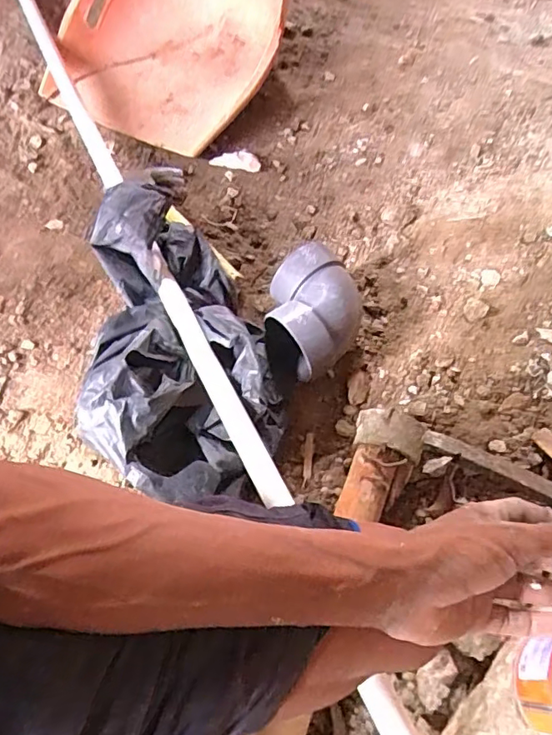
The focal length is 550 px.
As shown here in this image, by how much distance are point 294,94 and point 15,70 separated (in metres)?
0.530

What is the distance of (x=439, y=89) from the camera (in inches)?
37.48

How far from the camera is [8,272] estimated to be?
2.566ft

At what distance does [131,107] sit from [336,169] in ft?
1.290

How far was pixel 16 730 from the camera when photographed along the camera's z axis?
278 mm

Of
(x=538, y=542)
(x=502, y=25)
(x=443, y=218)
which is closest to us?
(x=538, y=542)

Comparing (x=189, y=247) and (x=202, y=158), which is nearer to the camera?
(x=189, y=247)

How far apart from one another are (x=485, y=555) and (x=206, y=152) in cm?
81.5

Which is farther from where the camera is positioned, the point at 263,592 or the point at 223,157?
the point at 223,157

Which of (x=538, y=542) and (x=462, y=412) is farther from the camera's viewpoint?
(x=462, y=412)

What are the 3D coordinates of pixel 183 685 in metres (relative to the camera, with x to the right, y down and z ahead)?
(-0.053, 0.180, 0.309)

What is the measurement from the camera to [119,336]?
0.654 m

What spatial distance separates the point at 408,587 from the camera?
0.302m

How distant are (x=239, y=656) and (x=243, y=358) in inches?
13.05

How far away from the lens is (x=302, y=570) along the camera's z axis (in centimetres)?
30.3

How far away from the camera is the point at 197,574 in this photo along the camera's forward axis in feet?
0.956

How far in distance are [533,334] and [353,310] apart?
23.8cm

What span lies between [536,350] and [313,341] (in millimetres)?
290

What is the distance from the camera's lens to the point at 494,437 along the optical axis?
620mm

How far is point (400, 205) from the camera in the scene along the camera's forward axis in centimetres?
83.9

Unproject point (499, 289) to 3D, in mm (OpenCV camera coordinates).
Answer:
(299, -104, 733)

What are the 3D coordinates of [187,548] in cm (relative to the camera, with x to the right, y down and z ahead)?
(-4.8, 9.8, 29.5)

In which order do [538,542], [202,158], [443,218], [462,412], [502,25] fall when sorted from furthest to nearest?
[502,25] > [202,158] > [443,218] > [462,412] > [538,542]
